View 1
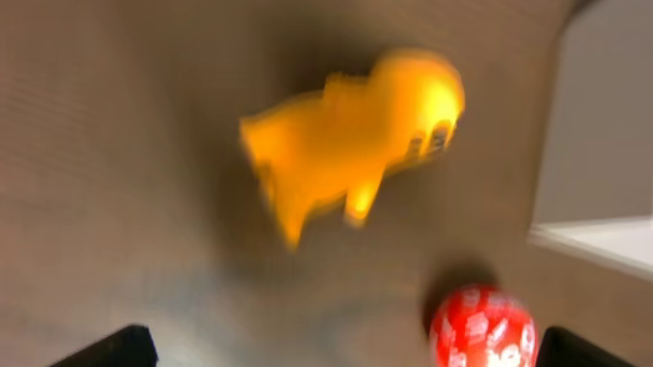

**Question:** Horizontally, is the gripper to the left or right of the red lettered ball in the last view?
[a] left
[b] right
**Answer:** a

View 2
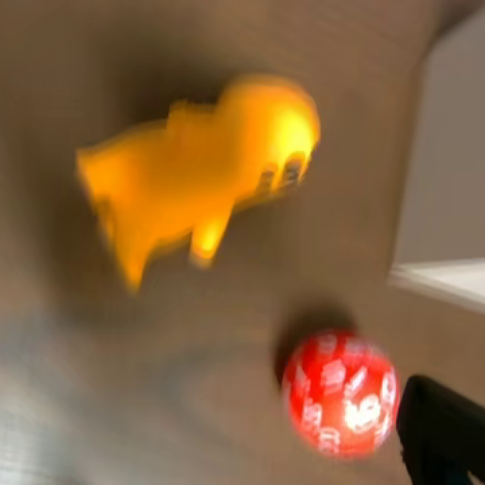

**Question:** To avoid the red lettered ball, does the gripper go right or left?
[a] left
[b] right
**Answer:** a

